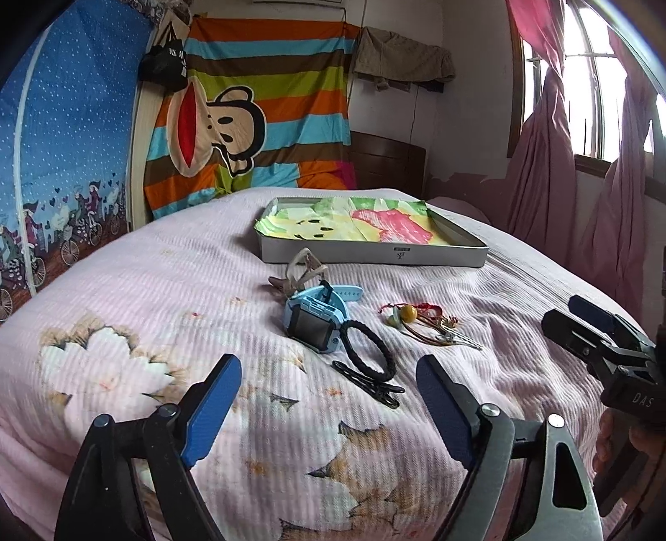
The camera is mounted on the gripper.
**Which of the bed seen at (123, 270) and the beige clip seen at (306, 265) is at the front, depth-wise?**
the bed

**distance from camera to the black hair clip seen at (369, 381) (inches)?**
6 inches

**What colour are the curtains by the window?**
The curtains are pink.

**Checking: how far is the surface at (353, 101) from my camera right now (inches)?**
63 inches

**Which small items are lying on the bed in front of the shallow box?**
There is a beige clip, a watch, a black band, a black hair clip and a red cord bracelet with a round yellowish bead.

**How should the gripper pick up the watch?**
Grip it gently by its strap or the sides of its case, keeping pressure off the screen.

